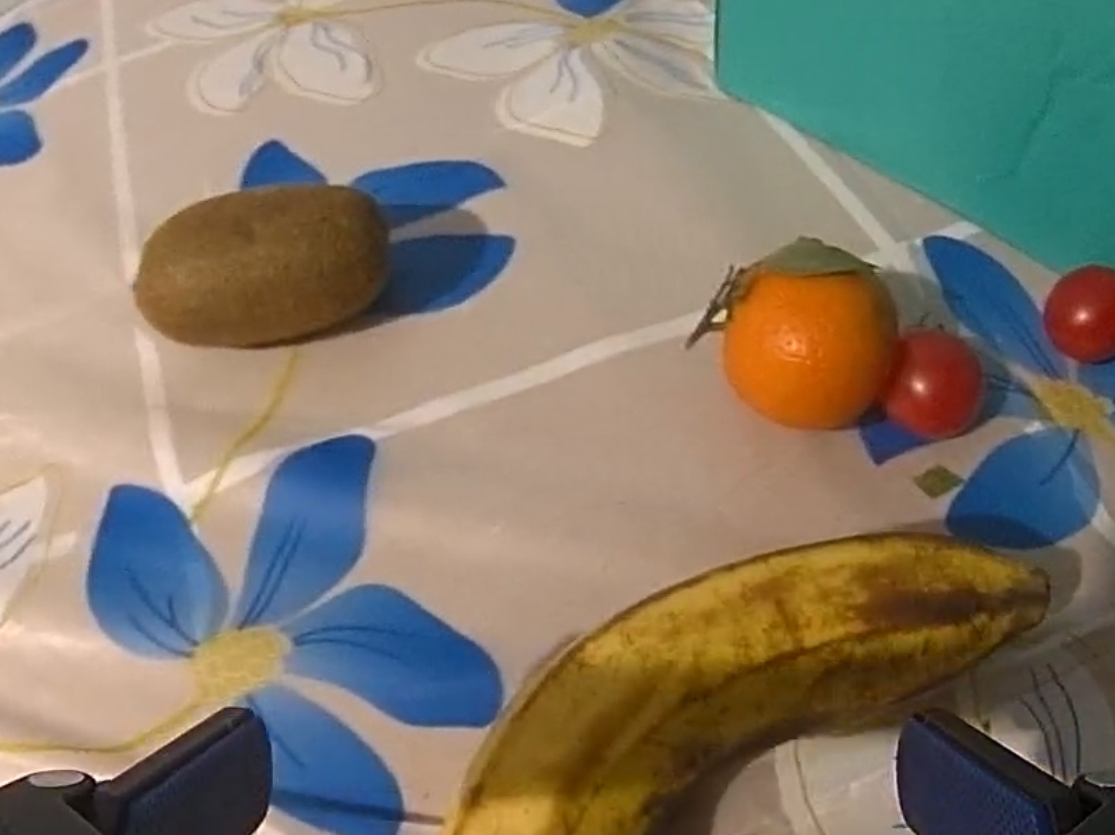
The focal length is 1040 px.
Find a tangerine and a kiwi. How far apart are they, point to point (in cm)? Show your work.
Tangerine: at (810, 345), depth ≈ 21.7 cm
Kiwi: at (272, 263), depth ≈ 24.0 cm
Difference in the image plane ≈ 12.6 cm
Depth difference = 24.0 - 21.7 = 2.3 cm
Straight-line distance = sqrt(difference in the image plane^2 + depth difference^2) = sqrt(12.6^2 + 2.3^2) = 12.8 cm
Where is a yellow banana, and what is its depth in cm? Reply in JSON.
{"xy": [819, 639], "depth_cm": 18.1}
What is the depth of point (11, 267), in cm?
29.2
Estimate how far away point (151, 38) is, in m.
0.36
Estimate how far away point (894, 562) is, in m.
0.19
